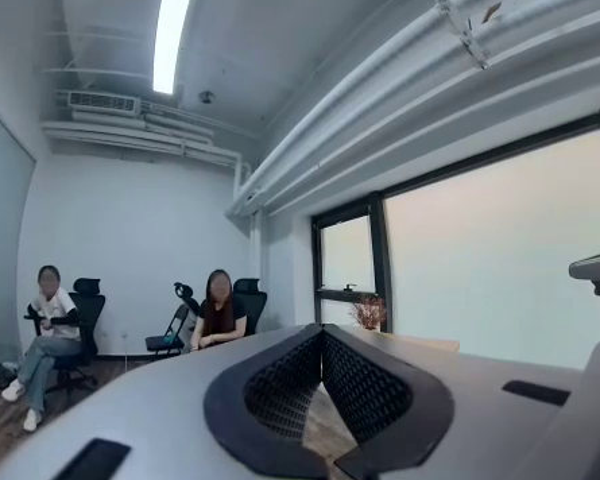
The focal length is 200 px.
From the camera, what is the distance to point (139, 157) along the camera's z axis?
7.839ft

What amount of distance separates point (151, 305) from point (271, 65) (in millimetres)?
3203

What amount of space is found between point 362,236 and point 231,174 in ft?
7.65

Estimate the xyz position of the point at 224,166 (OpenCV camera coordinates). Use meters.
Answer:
(-1.214, -1.150, 3.042)

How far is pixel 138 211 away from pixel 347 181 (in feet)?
8.70

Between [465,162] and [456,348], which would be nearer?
[456,348]

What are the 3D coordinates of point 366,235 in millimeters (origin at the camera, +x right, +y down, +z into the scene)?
(595, -38, 1774)

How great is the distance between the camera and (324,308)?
228.7 centimetres

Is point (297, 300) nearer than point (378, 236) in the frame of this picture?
No

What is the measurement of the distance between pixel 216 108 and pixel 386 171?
2.46 m

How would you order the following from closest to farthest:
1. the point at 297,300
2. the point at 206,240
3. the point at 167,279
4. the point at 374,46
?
the point at 374,46, the point at 297,300, the point at 167,279, the point at 206,240

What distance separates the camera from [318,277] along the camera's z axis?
2.30 m

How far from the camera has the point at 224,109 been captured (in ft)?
7.94

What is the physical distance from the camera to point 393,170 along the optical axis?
3.964 feet

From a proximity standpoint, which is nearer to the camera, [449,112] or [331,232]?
[449,112]

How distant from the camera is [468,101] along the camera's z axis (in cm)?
72.1

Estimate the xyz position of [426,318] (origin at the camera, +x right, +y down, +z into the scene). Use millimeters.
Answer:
(908, 593, 1282)

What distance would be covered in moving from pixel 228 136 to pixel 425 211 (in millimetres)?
2777

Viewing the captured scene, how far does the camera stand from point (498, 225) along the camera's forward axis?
886 millimetres

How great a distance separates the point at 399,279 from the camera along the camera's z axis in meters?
1.50

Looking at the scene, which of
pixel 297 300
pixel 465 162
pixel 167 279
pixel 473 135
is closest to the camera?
pixel 473 135

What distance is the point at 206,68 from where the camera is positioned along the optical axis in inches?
68.60

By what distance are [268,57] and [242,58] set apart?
293 mm
